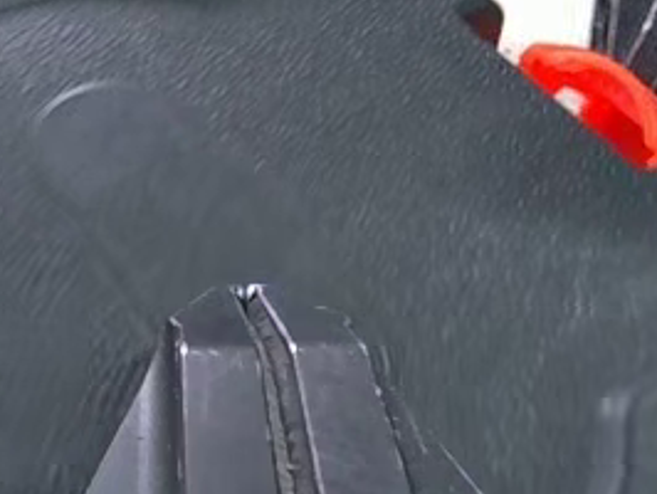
Length of the straight line joining the spot at [164, 109] and the point at [626, 107]? A rough figure will do. Use a full sentence. The spot at [164, 109] and the point at [626, 107] sit about 0.07 m from each other.
If I'm looking through this camera, how far away is the point at [626, 107]? A rough figure will do. Use a full sentence. Judging by eye, the point at [626, 107] is 0.16 m from the camera.
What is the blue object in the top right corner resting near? The object in the top right corner is red, not blue, and it is beside the edge of the dark grey surface.
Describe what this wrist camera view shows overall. A dark gripper with its jaws close together reaches up from the bottom of the view. Behind it is a large, textured dark grey surface with a rounded outline on its left side. A bright object and a patch of white show past the surface's edge at the top right.
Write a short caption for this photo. A robot gripper hovers over a textured dark grey plastic-looking surface.
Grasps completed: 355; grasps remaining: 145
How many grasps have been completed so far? 355 grasps
